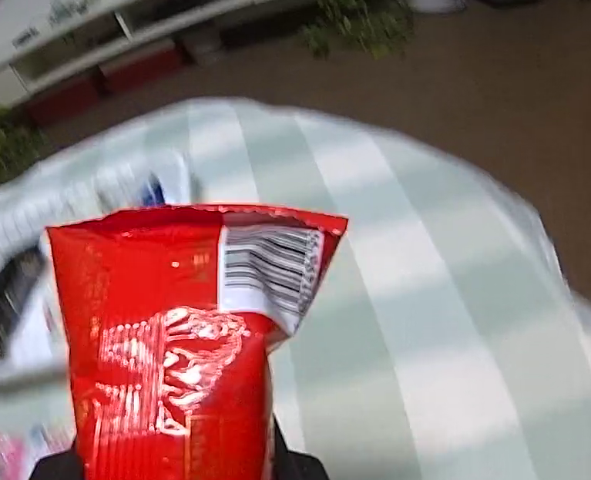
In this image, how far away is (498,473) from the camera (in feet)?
0.617

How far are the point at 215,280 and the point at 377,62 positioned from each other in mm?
1628

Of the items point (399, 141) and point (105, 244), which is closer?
point (105, 244)

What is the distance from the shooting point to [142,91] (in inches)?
72.88

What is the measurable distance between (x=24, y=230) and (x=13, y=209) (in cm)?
9.9

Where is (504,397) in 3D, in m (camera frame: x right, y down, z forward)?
(0.110, 0.074, 0.215)

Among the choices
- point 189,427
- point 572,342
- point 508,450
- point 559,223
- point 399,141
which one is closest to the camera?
point 189,427

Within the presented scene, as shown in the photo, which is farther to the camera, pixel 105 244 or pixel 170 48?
pixel 170 48

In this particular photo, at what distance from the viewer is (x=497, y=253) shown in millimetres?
282

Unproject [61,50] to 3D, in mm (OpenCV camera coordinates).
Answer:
(-975, -877, 1792)

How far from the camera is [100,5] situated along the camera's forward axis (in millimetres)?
1606

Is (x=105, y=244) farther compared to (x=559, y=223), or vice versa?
(x=559, y=223)

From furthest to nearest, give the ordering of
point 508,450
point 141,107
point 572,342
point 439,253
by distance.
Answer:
point 141,107, point 439,253, point 572,342, point 508,450

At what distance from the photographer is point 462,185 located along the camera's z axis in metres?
0.334

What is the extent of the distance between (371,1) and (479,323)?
1.870m

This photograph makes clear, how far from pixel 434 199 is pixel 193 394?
0.929 ft

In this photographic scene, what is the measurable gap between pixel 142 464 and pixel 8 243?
427mm

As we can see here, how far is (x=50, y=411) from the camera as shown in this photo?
10.39 inches

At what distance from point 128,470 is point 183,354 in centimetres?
2.4

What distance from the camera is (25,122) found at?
1832 millimetres

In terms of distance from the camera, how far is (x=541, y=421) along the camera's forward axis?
0.656ft

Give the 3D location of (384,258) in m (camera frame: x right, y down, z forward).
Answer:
(0.057, 0.011, 0.301)

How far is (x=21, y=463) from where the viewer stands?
223 millimetres
